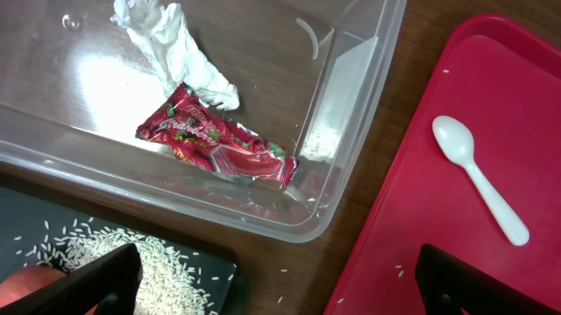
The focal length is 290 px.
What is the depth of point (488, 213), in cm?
28.6
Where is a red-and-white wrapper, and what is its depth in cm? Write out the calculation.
Location: (215, 143)
Edge pixels: (159, 109), (268, 180)
Size in the image = √((268 − 159)² + (180 − 109)²) = 130 px
Actual size ≈ 9.8 cm
Distance from the camera = focal length × actual size / size in the image = 290 × 9.8 / 130 = 21.9 cm
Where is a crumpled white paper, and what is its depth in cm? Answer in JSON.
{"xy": [175, 48], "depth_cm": 21.2}
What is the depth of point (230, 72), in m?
0.244
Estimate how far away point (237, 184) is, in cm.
23.9
